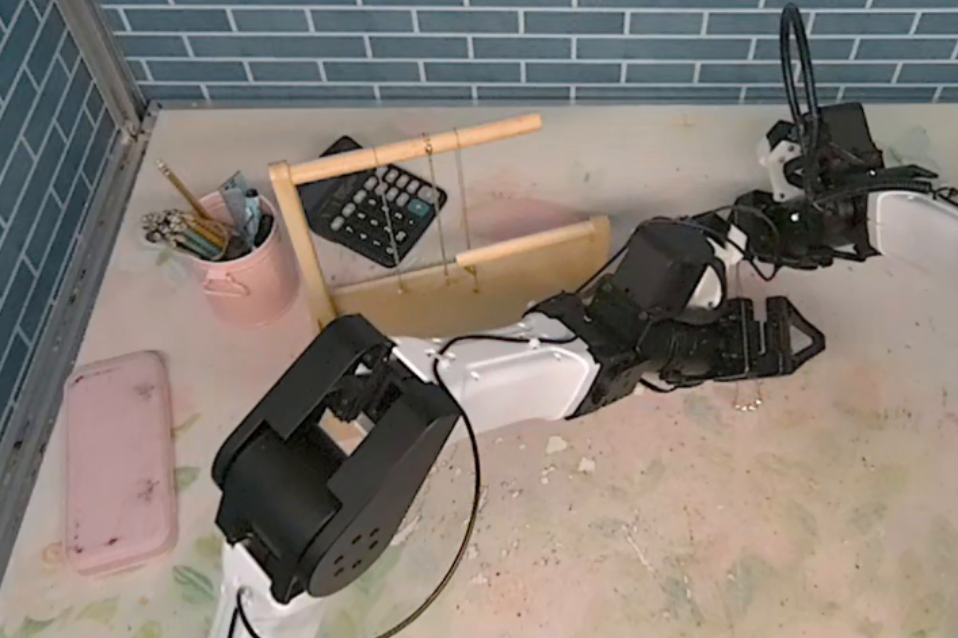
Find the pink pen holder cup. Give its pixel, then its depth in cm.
(259, 286), 98.1 cm
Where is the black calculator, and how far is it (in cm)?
(380, 216), 109.6 cm
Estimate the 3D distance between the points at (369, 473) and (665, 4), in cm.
76.0
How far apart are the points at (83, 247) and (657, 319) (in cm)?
74.6
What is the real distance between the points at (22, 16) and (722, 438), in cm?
83.8
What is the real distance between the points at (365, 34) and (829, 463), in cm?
70.9
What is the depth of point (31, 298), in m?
1.057
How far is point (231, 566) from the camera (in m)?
0.569
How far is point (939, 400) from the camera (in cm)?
98.2
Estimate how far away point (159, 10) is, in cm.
115.3
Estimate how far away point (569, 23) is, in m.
1.171
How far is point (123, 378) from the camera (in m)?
0.965
